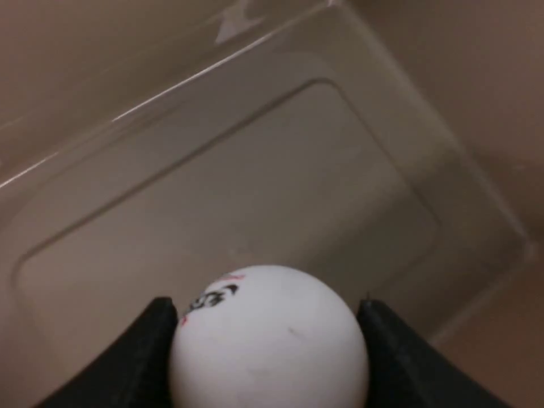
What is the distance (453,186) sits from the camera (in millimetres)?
267

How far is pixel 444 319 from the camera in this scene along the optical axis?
245 millimetres

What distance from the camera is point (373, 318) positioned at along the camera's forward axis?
104 millimetres

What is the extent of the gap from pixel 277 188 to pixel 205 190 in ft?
0.115

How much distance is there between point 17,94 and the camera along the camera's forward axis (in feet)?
0.651

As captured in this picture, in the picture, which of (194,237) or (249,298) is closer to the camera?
(249,298)

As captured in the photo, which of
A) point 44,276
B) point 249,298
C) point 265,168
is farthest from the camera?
point 265,168

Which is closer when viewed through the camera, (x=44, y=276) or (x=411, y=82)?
(x=44, y=276)

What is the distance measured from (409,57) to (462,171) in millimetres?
66

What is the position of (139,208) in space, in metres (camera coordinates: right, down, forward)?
(-0.060, 0.002, 0.231)

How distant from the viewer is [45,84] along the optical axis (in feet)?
0.667

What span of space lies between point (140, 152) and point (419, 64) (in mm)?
151

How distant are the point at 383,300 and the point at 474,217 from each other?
0.067 m

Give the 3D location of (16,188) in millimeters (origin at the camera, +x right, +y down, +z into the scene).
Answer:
(-112, -7, 223)

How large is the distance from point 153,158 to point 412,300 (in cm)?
13.9

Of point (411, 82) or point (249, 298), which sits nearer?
point (249, 298)

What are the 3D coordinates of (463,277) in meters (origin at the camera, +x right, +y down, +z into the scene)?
(0.093, 0.036, 0.253)

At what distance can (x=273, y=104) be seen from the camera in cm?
26.2

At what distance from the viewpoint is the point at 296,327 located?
93 millimetres

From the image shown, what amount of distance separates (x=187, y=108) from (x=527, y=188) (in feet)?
0.566

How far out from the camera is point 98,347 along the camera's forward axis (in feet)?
0.691

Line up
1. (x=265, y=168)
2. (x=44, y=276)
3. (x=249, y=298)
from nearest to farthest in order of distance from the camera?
(x=249, y=298) → (x=44, y=276) → (x=265, y=168)

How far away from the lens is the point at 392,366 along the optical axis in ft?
0.298
